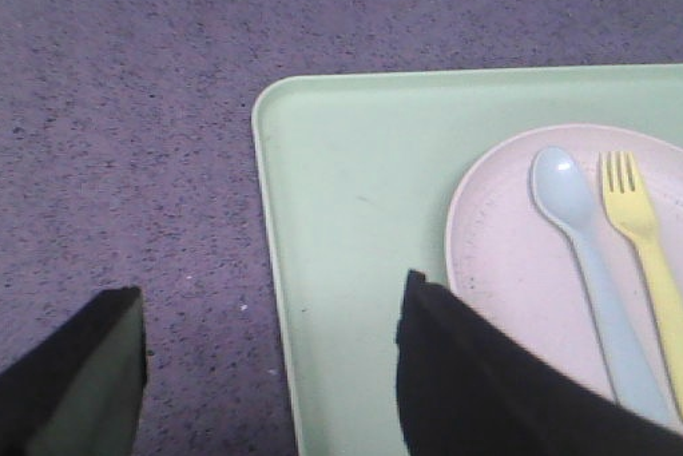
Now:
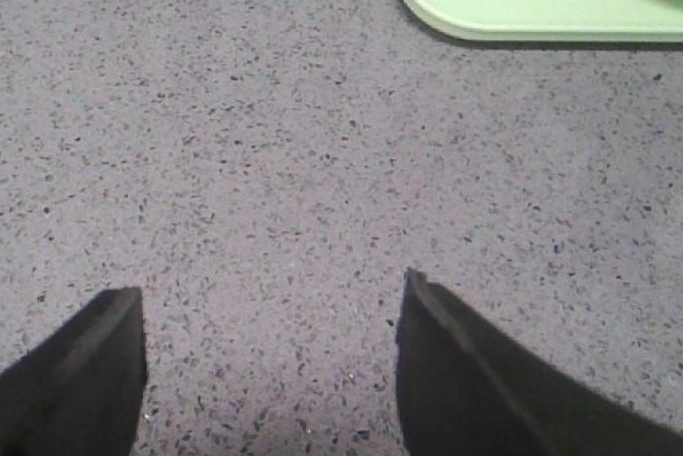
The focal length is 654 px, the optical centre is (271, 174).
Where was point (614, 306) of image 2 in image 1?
out of view
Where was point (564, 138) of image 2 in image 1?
out of view
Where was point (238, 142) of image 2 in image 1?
out of view
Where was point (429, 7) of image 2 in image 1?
out of view
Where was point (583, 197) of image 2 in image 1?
out of view
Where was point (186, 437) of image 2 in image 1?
out of view
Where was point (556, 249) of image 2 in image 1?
out of view
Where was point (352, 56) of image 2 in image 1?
out of view
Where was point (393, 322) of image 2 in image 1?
out of view
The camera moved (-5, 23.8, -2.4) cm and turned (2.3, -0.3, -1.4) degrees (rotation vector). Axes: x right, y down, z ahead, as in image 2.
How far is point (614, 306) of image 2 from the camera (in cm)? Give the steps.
Match in image 1: out of view, so can't triangulate
Estimated depth ≈ 23.1 cm
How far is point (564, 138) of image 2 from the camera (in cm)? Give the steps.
Match in image 1: out of view, so can't triangulate
Estimated depth ≈ 27.5 cm
